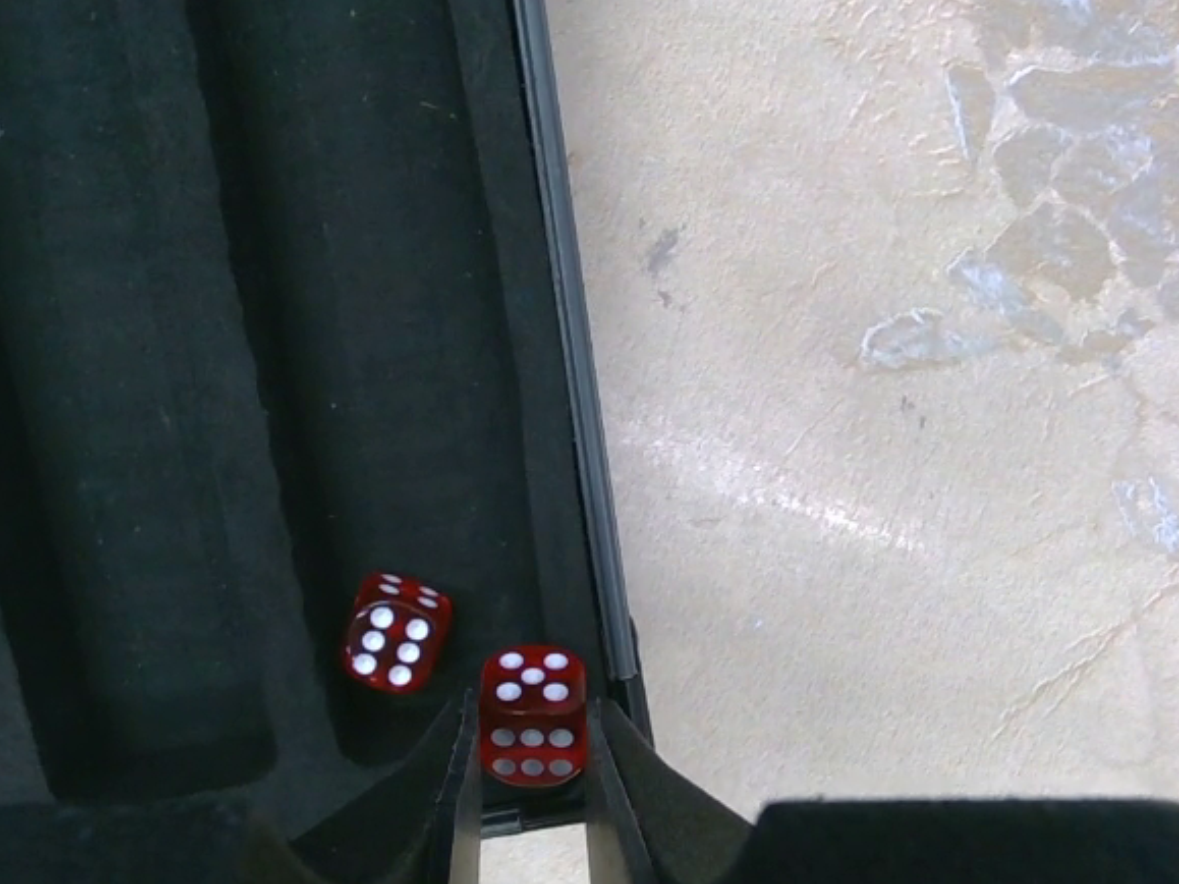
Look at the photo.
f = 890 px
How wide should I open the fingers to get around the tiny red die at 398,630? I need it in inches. about 0.7 inches
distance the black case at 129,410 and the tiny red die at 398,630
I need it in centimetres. about 6.7 centimetres
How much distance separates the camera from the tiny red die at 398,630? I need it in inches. about 6.4 inches
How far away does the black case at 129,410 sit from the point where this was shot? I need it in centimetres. about 16.9 centimetres
